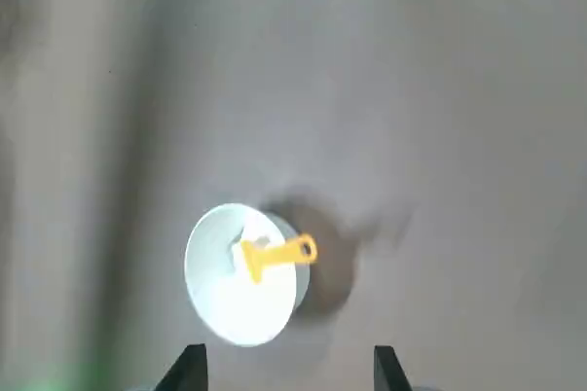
which vertical way in the frame should the gripper move to stay clear of the oil brush at pixel x=277, y=252?
Down
Is the straight-line separation between the bowl at pixel x=242, y=276 and the gripper's fingertips at most 300 mm? Answer yes or no.
Yes
Is the oil brush at pixel x=277, y=252 placed to the right of the hand? Answer yes or no.
No
